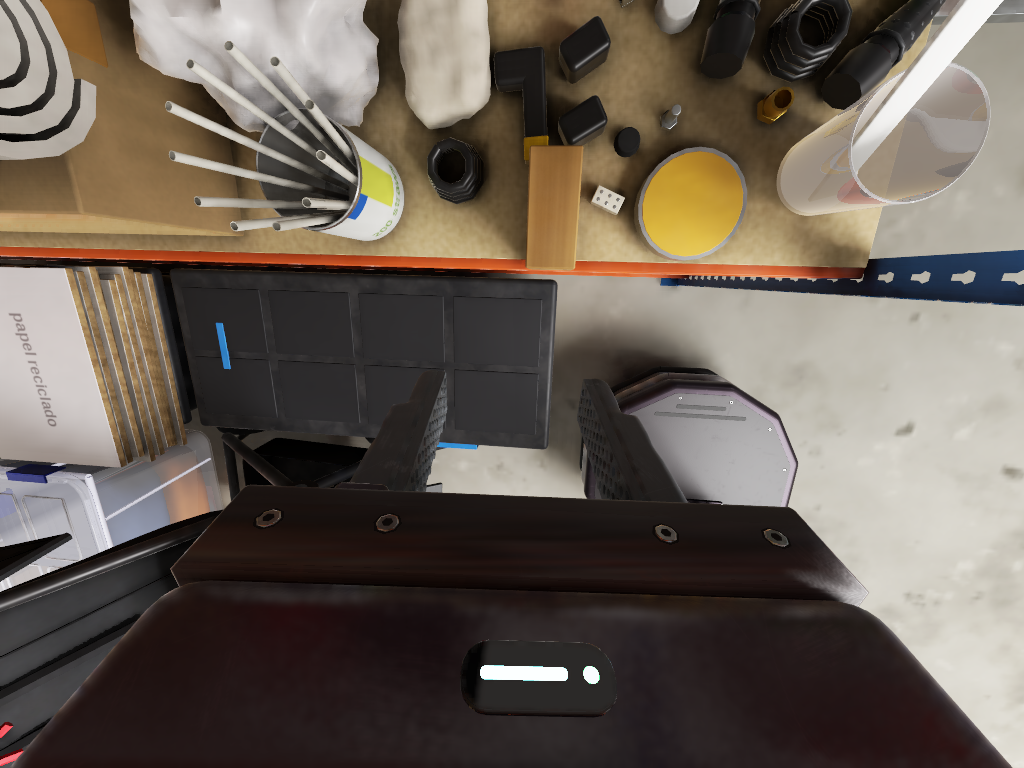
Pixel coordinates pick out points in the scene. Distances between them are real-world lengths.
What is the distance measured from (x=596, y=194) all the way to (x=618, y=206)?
27 millimetres

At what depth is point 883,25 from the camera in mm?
346

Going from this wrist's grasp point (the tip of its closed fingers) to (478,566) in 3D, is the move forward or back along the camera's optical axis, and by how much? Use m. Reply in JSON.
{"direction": "back", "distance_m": 0.103}

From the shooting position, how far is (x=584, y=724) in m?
0.043

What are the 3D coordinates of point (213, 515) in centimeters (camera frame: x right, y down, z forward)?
(-61.1, 26.9, 78.1)

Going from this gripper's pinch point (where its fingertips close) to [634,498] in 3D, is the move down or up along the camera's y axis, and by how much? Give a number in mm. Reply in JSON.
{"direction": "down", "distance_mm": 24}

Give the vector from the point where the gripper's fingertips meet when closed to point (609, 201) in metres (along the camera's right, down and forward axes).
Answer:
(0.106, -0.205, 0.254)

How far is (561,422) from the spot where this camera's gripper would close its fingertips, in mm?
1090

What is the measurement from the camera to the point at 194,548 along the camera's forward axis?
0.061 meters

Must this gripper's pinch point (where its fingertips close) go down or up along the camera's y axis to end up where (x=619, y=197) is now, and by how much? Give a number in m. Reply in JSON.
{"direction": "up", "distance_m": 0.208}

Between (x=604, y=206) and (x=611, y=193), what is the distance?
0.015 metres

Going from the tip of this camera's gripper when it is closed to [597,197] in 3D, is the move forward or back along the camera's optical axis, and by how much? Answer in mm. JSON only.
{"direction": "forward", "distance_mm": 254}

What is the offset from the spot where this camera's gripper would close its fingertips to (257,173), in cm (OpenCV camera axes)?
(-23.0, -19.4, 17.9)

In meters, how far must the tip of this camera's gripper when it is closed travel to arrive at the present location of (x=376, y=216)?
0.332

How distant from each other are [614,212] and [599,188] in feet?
0.099

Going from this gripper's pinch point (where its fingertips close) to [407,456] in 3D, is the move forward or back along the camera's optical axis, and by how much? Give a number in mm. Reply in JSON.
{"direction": "back", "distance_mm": 58}

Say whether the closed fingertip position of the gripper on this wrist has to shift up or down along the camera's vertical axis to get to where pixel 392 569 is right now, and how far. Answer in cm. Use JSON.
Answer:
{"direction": "down", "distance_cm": 2.4}

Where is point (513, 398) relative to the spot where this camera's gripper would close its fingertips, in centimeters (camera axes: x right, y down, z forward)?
(0.3, 2.8, 69.1)

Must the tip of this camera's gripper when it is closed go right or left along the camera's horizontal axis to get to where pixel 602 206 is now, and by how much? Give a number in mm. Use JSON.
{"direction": "right", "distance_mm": 99}

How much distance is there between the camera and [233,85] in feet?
0.996
